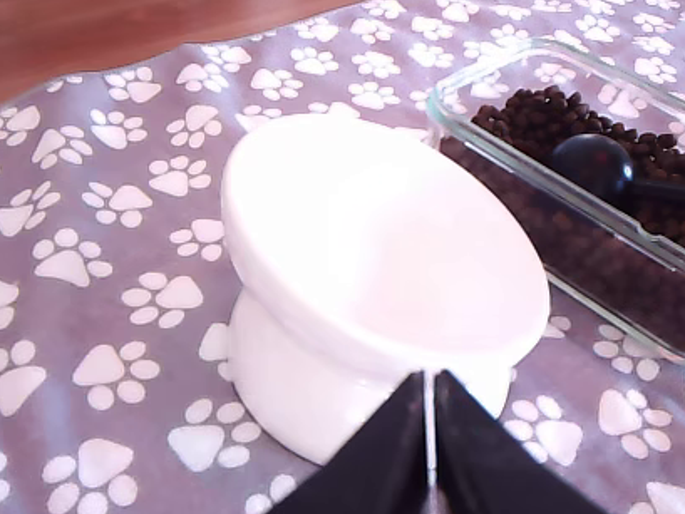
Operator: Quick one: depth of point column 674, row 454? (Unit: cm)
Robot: 30.2
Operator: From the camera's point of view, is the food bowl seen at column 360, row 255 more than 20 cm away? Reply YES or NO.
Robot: YES
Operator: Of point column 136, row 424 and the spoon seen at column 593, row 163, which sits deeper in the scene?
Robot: spoon seen at column 593, row 163
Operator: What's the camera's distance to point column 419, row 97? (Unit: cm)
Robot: 48.2
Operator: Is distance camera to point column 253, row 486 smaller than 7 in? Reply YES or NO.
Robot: NO
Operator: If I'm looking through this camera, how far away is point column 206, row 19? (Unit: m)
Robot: 0.531
